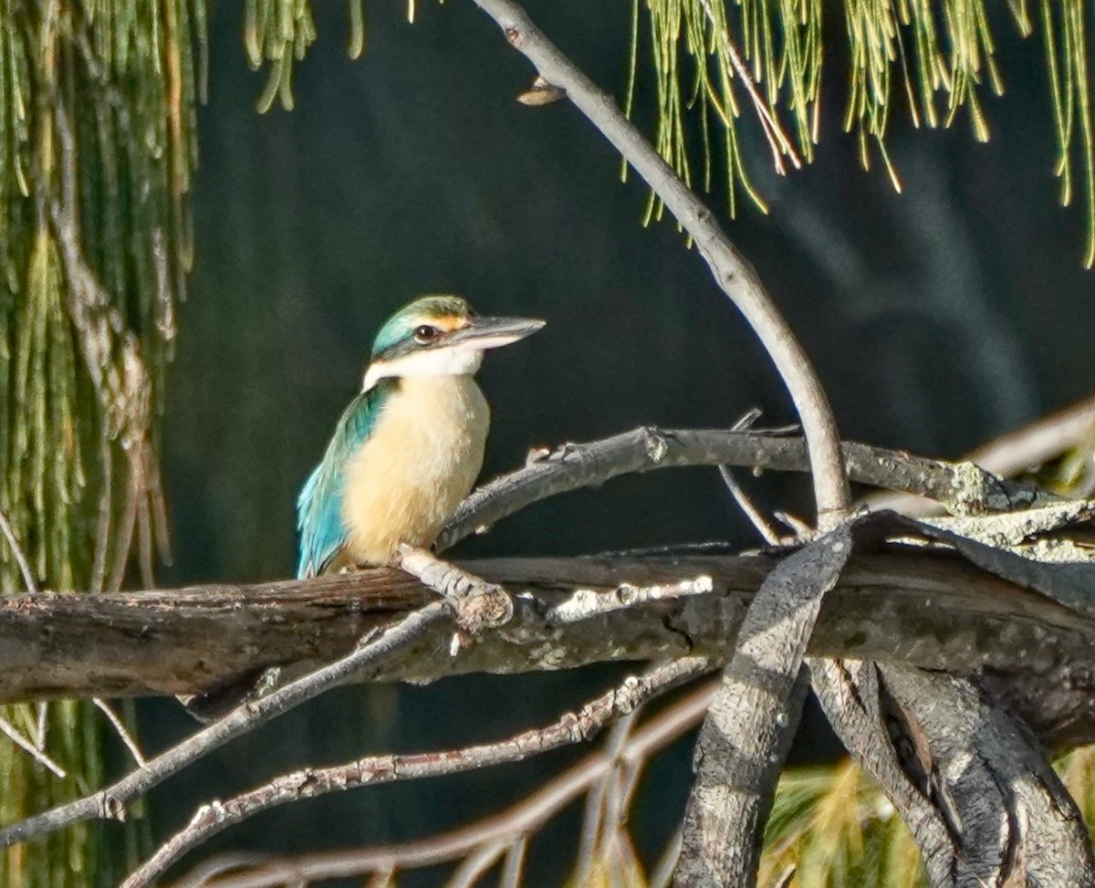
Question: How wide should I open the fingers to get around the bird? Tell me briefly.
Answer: About 8 cm.

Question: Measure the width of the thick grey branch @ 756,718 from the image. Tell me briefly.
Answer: Somewhere near 4 cm.

